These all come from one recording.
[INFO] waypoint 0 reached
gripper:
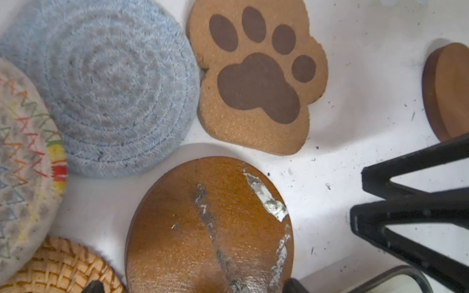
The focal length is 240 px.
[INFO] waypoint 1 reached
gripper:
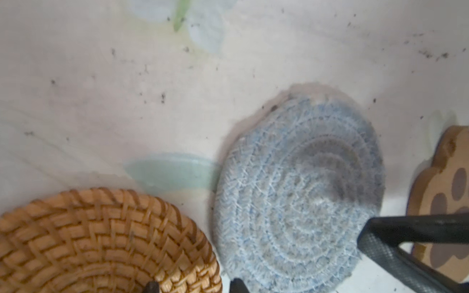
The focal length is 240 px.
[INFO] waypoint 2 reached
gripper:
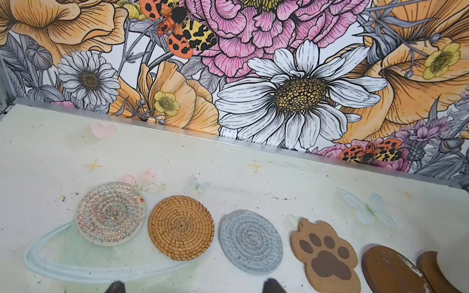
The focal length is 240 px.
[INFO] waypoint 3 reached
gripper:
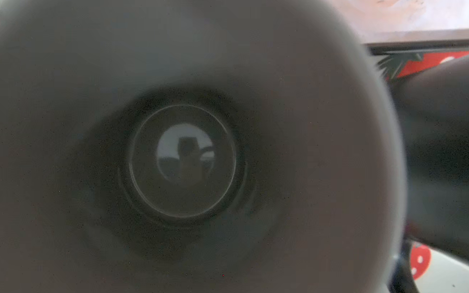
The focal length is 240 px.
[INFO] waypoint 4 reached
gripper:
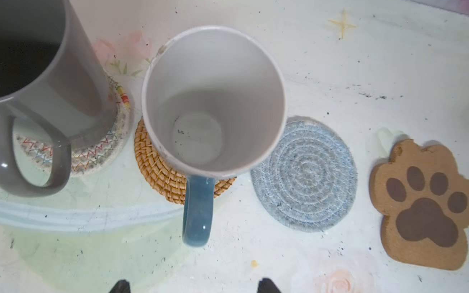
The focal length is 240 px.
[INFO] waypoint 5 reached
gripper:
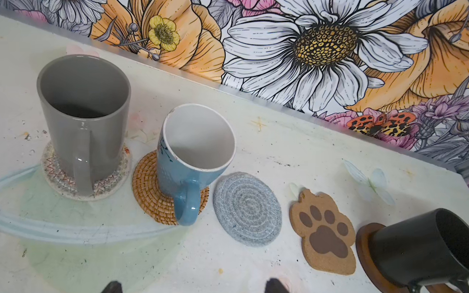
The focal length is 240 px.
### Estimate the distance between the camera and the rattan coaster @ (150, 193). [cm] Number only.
30.5

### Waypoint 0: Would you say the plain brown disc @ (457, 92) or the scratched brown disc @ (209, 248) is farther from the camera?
plain brown disc

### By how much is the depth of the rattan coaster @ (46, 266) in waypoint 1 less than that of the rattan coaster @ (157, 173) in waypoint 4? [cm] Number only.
15.1

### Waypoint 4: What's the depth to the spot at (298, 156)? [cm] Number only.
25.8

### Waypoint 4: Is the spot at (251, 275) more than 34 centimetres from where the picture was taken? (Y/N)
N

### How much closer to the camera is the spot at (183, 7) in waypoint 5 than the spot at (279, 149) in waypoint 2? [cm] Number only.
22.6

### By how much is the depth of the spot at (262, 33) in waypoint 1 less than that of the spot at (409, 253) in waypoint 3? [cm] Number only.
4.5

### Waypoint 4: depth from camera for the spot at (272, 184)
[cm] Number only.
24.5

